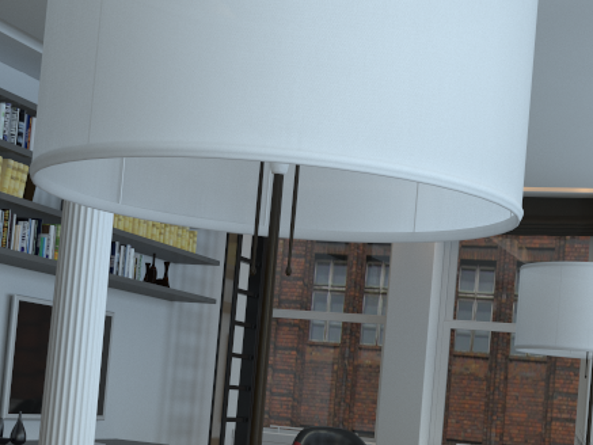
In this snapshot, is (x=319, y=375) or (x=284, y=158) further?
(x=319, y=375)

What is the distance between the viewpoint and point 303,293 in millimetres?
11565

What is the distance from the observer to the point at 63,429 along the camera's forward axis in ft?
12.5

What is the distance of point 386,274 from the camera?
37.1ft

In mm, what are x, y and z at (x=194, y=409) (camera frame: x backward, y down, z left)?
(-10430, 1632, 891)

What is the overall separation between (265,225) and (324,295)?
30.9 feet

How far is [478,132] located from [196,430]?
9.23 meters

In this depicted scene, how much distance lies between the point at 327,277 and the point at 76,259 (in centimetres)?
771

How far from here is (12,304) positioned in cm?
778

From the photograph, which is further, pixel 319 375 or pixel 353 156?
pixel 319 375

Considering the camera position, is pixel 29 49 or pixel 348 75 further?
pixel 29 49

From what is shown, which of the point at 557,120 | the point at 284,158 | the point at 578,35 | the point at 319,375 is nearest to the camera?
the point at 284,158

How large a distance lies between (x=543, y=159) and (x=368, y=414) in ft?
10.5

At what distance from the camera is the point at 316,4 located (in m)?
1.43

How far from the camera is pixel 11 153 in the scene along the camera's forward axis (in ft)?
23.8

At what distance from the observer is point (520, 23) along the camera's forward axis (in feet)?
5.26

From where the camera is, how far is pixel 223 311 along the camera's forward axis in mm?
9876

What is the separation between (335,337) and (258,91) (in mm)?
10015

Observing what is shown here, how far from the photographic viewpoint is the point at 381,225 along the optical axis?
6.70 ft

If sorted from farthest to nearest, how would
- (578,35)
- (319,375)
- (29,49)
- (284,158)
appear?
(319,375) → (29,49) → (578,35) → (284,158)

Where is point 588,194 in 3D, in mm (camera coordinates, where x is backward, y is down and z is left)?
(-10479, -234, -2521)

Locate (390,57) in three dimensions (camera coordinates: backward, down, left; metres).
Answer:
(-1.44, -0.19, -0.11)

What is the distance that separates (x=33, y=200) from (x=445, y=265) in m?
4.38
